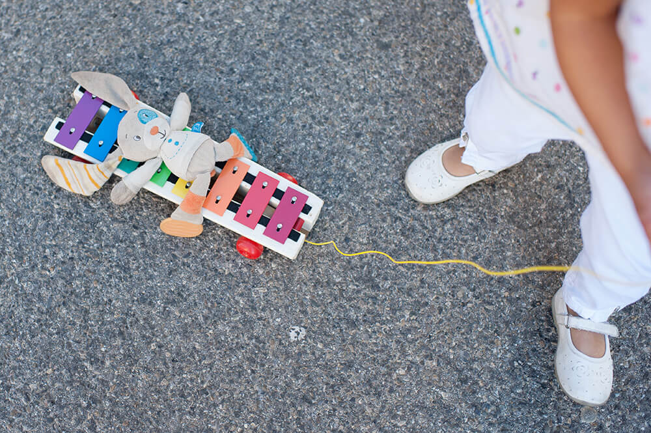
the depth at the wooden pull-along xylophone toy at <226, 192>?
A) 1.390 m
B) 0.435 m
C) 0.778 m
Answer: C
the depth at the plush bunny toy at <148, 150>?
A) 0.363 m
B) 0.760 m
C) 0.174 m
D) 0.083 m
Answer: B
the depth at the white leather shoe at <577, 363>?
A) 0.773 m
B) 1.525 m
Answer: A
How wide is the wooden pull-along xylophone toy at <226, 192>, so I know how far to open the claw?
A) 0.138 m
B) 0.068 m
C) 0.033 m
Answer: A
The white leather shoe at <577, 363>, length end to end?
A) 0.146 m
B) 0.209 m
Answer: A
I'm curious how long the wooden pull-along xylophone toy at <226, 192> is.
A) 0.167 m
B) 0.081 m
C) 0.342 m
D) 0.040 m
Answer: C
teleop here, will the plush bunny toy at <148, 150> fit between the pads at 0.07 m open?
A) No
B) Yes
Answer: A
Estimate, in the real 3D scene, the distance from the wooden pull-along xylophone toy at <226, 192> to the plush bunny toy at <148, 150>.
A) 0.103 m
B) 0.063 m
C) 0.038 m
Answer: A
